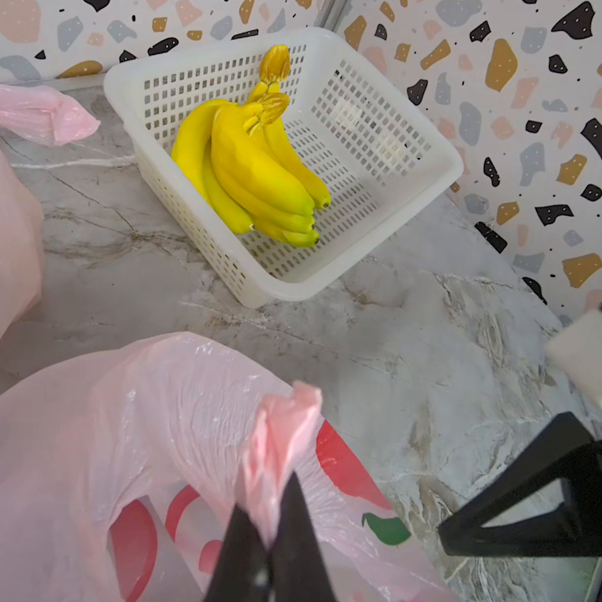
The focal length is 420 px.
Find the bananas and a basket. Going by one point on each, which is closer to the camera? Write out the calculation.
Bananas: pixel (253, 170), depth ≈ 37.6 cm
Basket: pixel (368, 117), depth ≈ 55.6 cm
Depths: 37.6 < 55.6
Closer to the camera: bananas
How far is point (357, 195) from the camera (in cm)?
55.6
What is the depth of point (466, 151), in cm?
65.1
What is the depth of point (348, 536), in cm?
18.6
